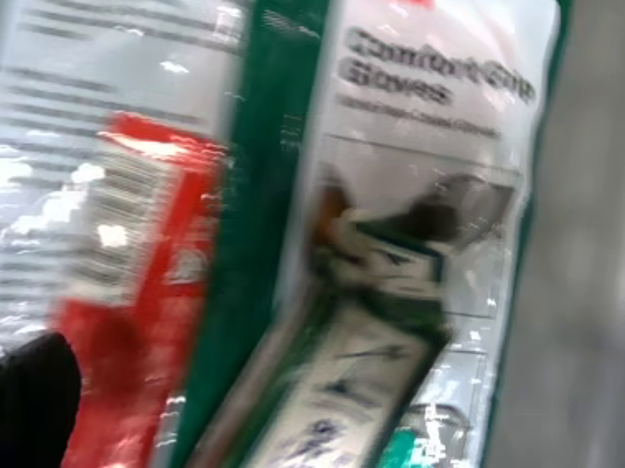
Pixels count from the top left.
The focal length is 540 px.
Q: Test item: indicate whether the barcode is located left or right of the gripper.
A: Left.
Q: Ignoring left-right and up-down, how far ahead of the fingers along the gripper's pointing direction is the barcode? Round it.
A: 3 centimeters.
